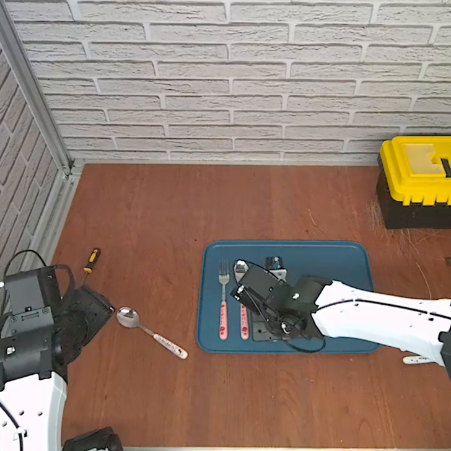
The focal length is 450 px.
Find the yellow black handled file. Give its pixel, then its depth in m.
(95, 252), 1.035 m
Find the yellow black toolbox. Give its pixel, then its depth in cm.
(422, 181), 97.6 cm
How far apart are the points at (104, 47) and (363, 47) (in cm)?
57.9
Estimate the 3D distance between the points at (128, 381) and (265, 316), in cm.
36.5
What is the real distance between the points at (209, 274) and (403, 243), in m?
0.47
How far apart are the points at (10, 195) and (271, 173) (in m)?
0.63
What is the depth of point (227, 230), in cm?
109.1
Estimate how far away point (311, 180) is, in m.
1.21
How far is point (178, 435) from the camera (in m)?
0.81
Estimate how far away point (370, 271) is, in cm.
100.9
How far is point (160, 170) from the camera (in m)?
1.23
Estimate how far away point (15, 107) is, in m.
1.02
